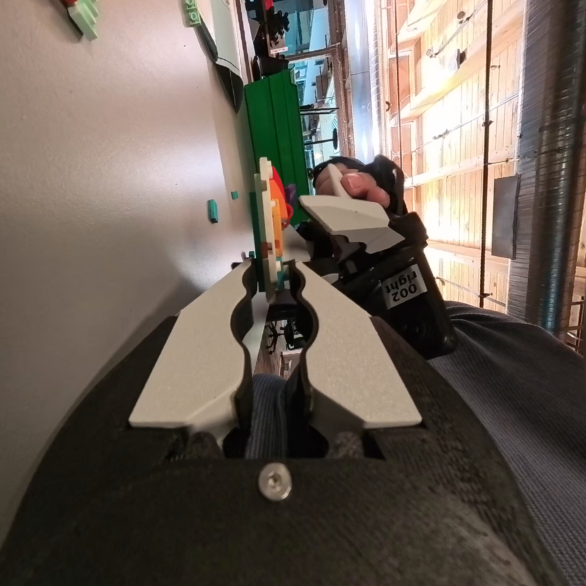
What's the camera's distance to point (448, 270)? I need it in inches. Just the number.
188.6

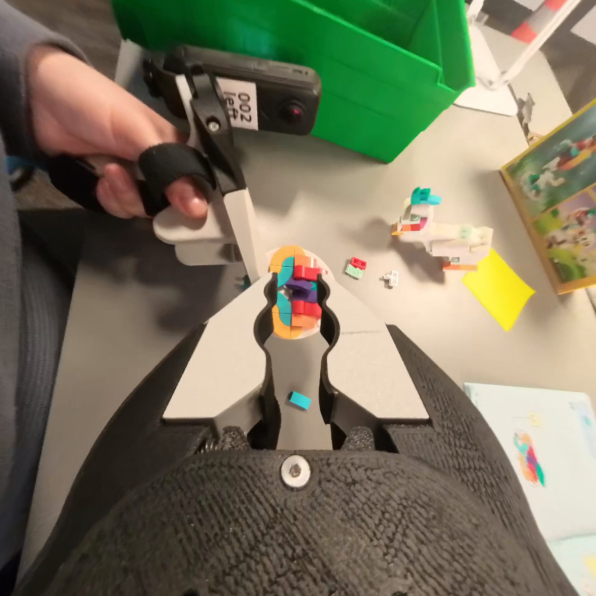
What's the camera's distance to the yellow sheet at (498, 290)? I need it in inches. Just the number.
11.7

